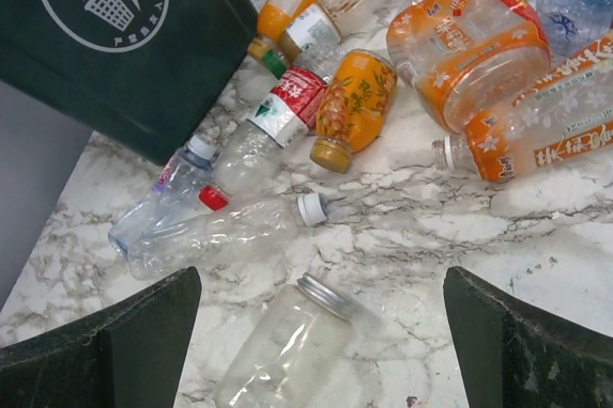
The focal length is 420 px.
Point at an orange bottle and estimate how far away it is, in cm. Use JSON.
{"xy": [357, 100], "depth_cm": 40.4}
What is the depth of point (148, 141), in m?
0.535
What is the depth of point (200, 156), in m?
0.510
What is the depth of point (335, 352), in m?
0.354
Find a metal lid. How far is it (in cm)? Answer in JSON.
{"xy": [331, 300], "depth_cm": 32.8}
